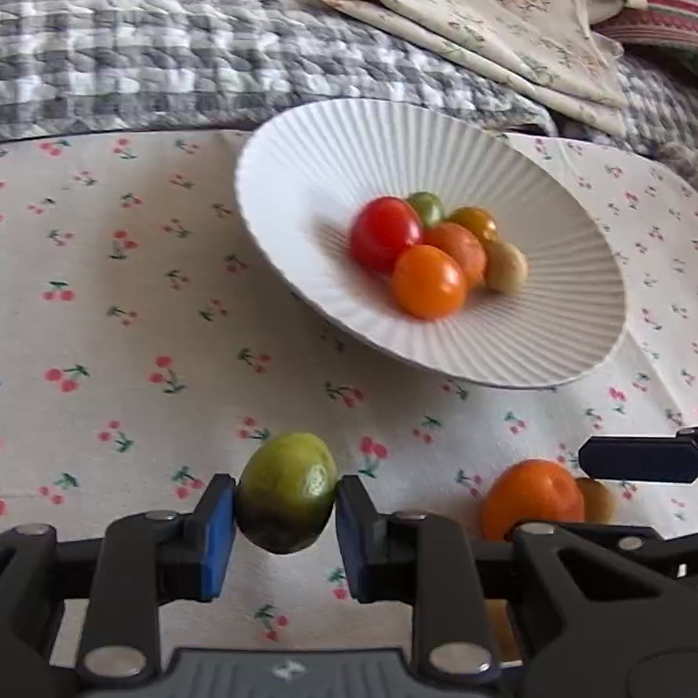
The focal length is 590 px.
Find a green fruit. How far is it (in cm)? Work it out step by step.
Position in the image: (284, 502)
Endpoints: (273, 552), (297, 433)
Size in the image = √((297 − 273)² + (552 − 433)²) = 121 px
Real size ≈ 3.1 cm
Distance = focal length × real size ÷ size in the image = 590 × 3.1 ÷ 121 = 15.1 cm
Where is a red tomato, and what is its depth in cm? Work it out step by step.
Position in the image: (388, 224)
Endpoints: (356, 260), (410, 205)
Size in the image = √((410 − 356)² + (260 − 205)²) = 77 px
Real size ≈ 3.8 cm
Distance = focal length × real size ÷ size in the image = 590 × 3.8 ÷ 77 = 29.1 cm
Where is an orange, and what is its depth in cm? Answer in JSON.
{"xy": [532, 491], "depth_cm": 20.2}
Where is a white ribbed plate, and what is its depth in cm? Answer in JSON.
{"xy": [318, 161], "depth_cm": 31.5}
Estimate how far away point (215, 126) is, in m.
0.35
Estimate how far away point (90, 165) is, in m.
0.31
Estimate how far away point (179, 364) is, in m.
0.25
